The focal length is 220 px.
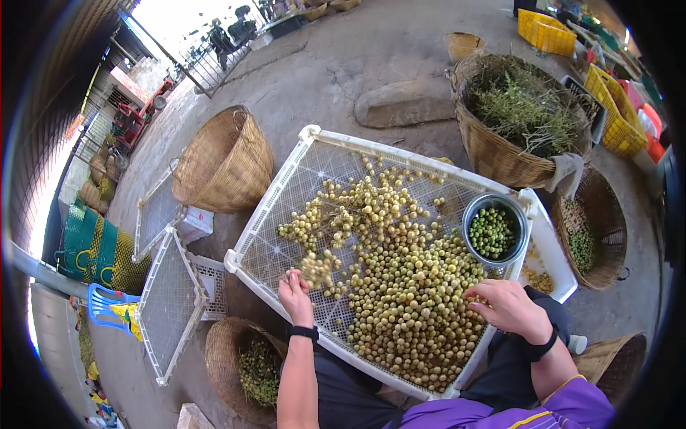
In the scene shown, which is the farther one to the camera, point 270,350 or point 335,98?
point 335,98

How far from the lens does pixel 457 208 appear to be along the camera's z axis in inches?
21.75

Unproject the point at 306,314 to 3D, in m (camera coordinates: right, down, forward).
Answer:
(-0.075, 0.206, 0.408)

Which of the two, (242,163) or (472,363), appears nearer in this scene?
(472,363)

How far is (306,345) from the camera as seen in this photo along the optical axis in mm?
373

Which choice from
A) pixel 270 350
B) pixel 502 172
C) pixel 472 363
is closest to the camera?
pixel 472 363

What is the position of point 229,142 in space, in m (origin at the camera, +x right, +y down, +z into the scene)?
(-0.754, -0.467, 1.266)

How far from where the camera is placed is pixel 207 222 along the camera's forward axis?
131.1cm

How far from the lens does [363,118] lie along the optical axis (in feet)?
3.758

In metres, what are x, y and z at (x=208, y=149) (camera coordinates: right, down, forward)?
(-0.886, -0.416, 1.200)

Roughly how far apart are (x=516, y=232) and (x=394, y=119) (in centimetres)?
85.1

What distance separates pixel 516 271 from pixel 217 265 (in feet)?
4.482

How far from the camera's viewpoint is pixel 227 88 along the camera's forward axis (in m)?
2.227

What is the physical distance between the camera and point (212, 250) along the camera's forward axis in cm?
124.2

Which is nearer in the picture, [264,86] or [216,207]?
[216,207]

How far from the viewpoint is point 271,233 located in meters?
0.716

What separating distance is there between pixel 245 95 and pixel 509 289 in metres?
2.477

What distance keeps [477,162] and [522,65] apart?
1.726 feet

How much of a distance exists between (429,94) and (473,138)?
0.611 meters

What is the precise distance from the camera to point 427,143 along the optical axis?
0.979 metres

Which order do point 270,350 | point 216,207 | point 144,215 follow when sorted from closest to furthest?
point 270,350
point 216,207
point 144,215

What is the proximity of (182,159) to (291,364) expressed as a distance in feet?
4.327

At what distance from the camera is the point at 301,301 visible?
16.56 inches
